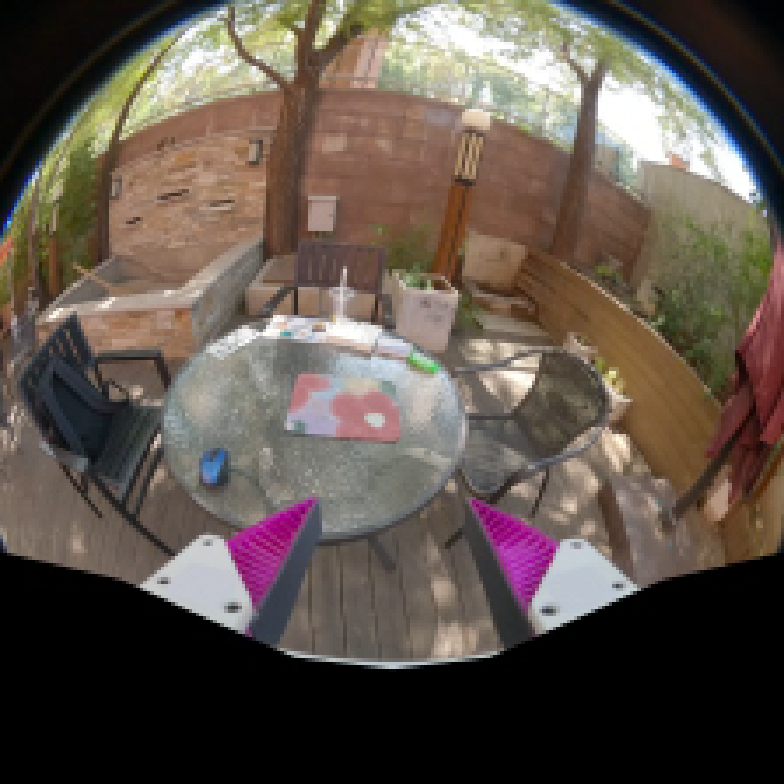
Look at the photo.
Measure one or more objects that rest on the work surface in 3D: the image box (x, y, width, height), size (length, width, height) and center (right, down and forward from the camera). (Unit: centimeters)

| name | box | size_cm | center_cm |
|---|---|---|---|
| blue computer mouse | [200, 448, 28, 38] | [8.2, 5.7, 3.6] | [-34.4, 15.0, 50.9] |

